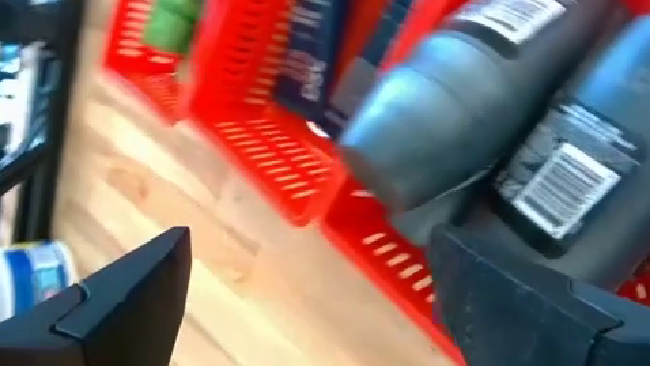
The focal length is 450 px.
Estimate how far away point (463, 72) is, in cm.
12.6
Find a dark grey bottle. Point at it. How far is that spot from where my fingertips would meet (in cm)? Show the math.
Where the fingertips would meet: at (320, 252), depth ≈ 10.9 cm
Dark grey bottle: at (453, 108), depth ≈ 12.6 cm
Ahead = object depth - fingertip depth = 12.6 - 10.9 = 1.7 cm
Right of the fingertips ≈ 4.0 cm
Down from the fingertips ≈ -3.8 cm
Total distance = √(ahead² + right² + down²) = √(1.7² + 4.0² + (-3.8)²) = 5.8 cm
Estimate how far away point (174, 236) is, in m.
0.099
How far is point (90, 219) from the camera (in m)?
0.470
